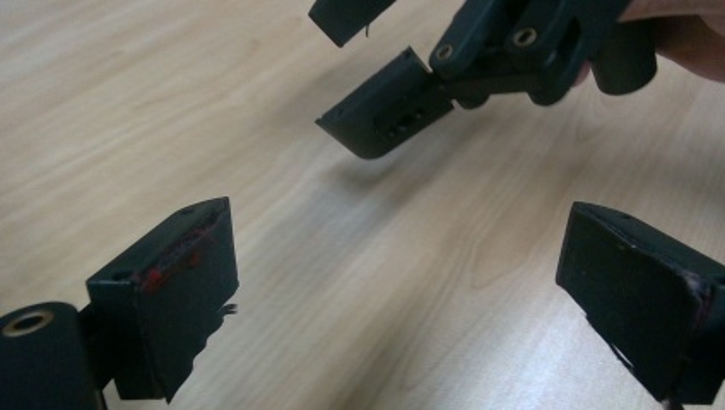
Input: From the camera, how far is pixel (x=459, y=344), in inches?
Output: The camera sees pixel (x=459, y=344) at a depth of 6.5 in.
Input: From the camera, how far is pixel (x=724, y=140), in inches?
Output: The camera sees pixel (x=724, y=140) at a depth of 9.4 in.
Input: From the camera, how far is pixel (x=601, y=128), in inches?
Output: The camera sees pixel (x=601, y=128) at a depth of 9.5 in.
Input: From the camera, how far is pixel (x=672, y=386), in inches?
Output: The camera sees pixel (x=672, y=386) at a depth of 2.5 in.
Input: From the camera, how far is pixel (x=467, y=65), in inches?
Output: The camera sees pixel (x=467, y=65) at a depth of 4.1 in.
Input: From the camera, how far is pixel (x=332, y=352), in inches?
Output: The camera sees pixel (x=332, y=352) at a depth of 6.3 in.
